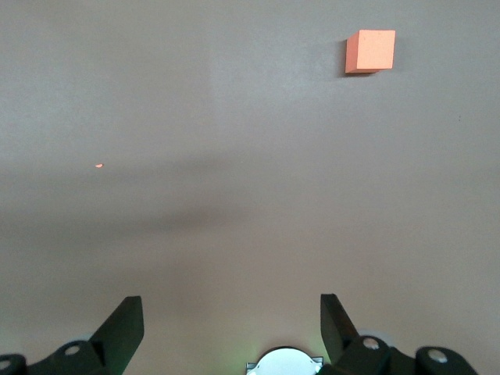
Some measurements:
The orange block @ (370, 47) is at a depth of 50cm.
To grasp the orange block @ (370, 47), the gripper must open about 8cm.
